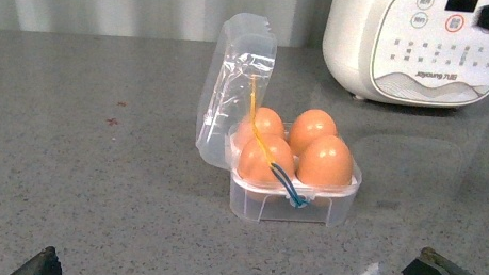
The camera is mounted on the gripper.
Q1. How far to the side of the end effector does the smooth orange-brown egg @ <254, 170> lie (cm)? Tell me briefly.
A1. 3.5cm to the right, more or less.

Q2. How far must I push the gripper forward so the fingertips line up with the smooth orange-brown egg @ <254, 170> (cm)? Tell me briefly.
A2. 19.8cm in the pointing direction.

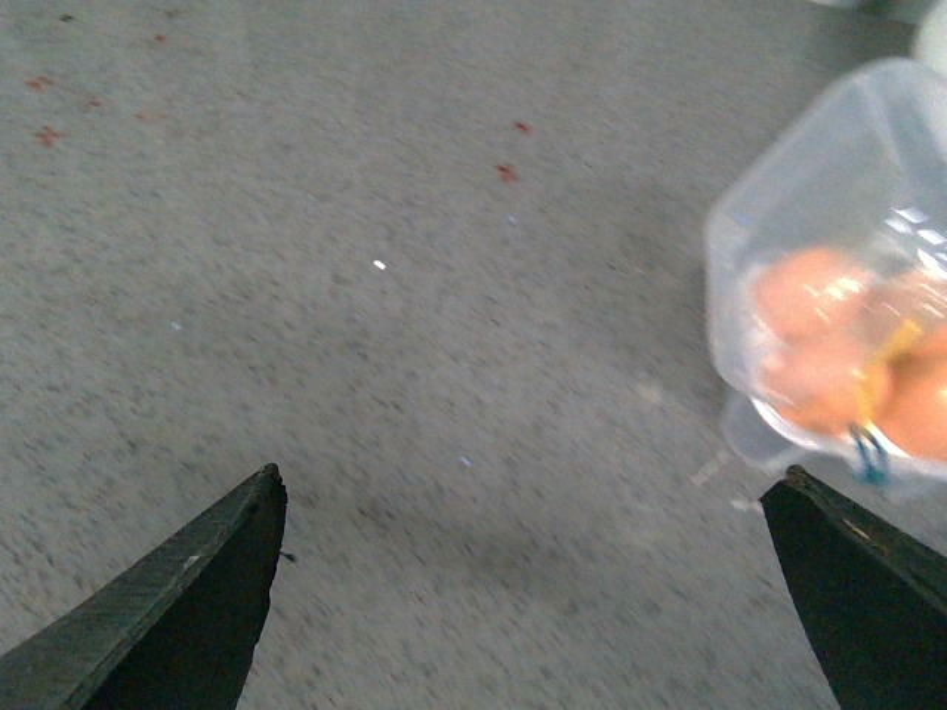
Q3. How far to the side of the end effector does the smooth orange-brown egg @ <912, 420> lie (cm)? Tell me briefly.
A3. 16.0cm to the right, more or less.

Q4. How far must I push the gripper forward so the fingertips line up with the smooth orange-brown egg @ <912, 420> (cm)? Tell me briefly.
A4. 10.6cm in the pointing direction.

